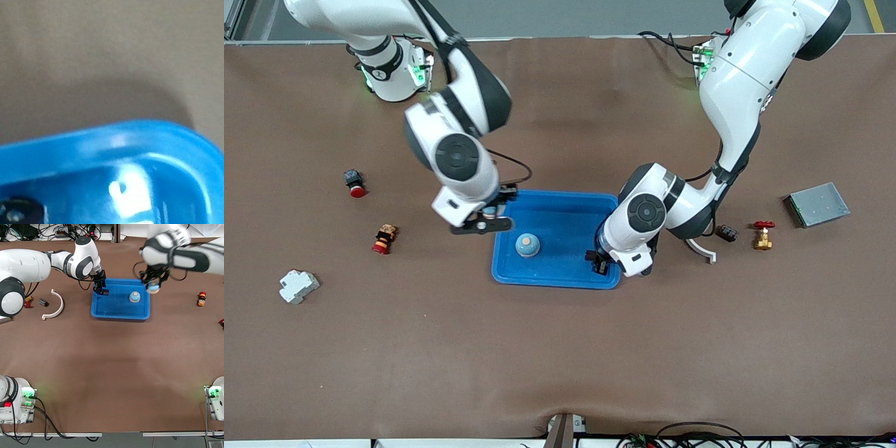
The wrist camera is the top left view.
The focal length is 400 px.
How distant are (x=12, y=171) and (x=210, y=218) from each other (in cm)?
7.2

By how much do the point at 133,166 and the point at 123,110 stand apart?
0.02m

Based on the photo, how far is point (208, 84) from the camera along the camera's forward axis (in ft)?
0.55

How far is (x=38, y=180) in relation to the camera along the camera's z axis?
164 mm

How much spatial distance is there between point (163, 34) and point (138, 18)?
1.1 centimetres

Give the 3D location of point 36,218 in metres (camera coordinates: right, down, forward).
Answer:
(-0.028, 0.039, 0.141)

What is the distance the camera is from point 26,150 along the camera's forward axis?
0.418 feet

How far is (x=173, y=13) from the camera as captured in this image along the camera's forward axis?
0.16 meters

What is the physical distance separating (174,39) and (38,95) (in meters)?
0.06

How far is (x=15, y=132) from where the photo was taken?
16.0 centimetres

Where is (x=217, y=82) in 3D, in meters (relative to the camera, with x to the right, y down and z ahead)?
(0.041, -0.011, 0.168)

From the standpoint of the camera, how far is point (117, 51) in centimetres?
15.9

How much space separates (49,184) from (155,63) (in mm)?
65

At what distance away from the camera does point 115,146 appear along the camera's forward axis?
0.13 m

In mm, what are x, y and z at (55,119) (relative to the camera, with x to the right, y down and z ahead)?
(-23, 3, 161)

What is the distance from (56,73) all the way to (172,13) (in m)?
0.05

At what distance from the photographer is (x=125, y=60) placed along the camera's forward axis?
0.526ft

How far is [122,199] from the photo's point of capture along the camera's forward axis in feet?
0.56
